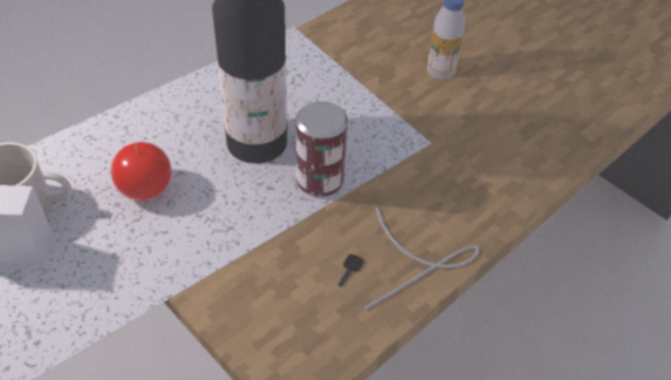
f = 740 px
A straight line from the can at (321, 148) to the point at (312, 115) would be 1.7 inches long.
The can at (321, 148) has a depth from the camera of 36.4 inches.
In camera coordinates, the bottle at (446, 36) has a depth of 43.6 inches.
